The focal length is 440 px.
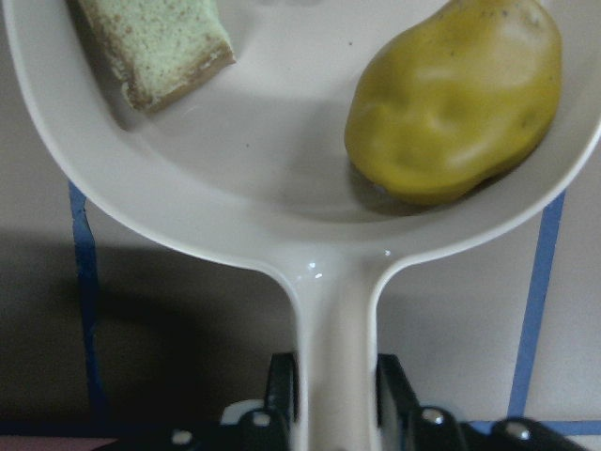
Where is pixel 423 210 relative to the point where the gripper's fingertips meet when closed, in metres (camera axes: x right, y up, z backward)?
(0.037, 0.064, -0.018)

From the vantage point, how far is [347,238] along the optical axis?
0.168 m

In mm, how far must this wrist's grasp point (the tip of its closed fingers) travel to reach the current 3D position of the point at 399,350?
94

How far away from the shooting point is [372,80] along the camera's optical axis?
167 millimetres

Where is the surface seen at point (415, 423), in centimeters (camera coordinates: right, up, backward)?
(2.9, -5.0, -11.1)

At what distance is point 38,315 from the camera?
230mm

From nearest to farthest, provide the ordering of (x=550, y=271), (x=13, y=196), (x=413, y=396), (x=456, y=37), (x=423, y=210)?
(x=413, y=396) < (x=456, y=37) < (x=423, y=210) < (x=13, y=196) < (x=550, y=271)

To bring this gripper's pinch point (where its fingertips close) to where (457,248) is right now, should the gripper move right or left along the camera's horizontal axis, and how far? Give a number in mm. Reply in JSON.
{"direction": "right", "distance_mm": 40}

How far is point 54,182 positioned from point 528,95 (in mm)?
211

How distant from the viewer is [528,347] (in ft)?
0.804

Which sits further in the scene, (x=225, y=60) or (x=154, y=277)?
(x=154, y=277)

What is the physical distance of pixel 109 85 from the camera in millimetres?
182

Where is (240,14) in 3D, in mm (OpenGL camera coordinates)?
(-27, 93, -193)

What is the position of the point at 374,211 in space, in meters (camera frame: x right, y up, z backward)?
(0.032, 0.006, -0.194)

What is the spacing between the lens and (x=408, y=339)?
24.2 cm

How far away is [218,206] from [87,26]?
0.089 meters

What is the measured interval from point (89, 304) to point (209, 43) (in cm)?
14.7

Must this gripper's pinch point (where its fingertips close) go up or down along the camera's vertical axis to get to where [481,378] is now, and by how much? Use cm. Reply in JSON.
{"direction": "down", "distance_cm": 2.9}

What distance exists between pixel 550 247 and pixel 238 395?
0.188m

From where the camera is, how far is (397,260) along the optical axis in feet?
0.481

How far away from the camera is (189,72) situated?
0.584 ft

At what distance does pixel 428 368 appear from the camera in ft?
0.808

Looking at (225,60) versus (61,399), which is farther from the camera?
(61,399)

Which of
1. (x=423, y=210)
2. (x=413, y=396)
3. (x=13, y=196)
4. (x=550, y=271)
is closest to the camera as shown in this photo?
(x=413, y=396)

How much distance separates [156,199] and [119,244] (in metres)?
0.071

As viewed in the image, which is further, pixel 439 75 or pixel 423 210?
pixel 423 210

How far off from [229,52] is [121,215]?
0.087 meters
